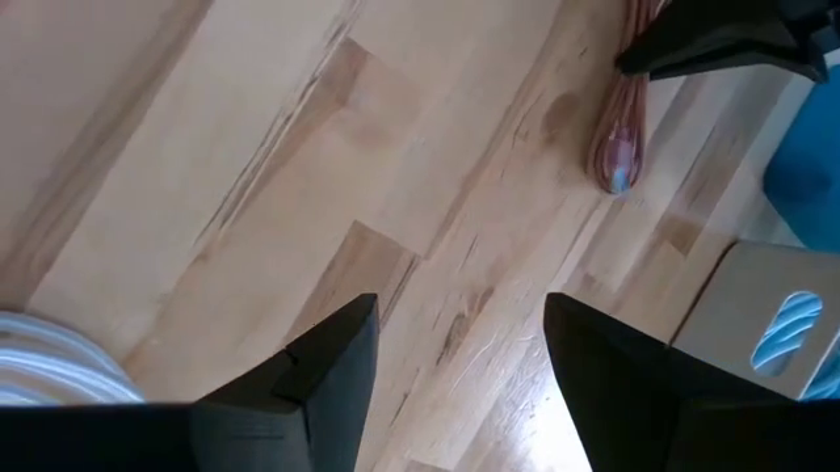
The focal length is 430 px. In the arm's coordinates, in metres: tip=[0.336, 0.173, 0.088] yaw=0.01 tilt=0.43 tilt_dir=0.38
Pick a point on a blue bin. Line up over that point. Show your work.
Blue bin: at (803, 169)
Going straight down, the gripper lands at: (370, 238)
Gap right in the image ~ 0.299 m
Gap up in the image ~ 0.027 m
Image right, in the arm's axes = (cos(yaw), sin(yaw)) = (cos(0.01), sin(0.01)) = (1.000, 0.010)
Image up, in the arm's axes = (-sin(yaw), cos(yaw)) = (-0.010, 1.000)
Move = gap right * image right + gap up * image up = 0.299 * (1.000, 0.010) + 0.027 * (-0.010, 1.000) = (0.299, 0.030) m
Goal = tip + move = (0.336, 0.173) + (0.299, 0.030) = (0.635, 0.203) m
Length of the move = sqrt(0.299**2 + 0.030**2) = 0.301 m
Lined up already (within 0.02 m)? 0.301 >= 0.02, so no
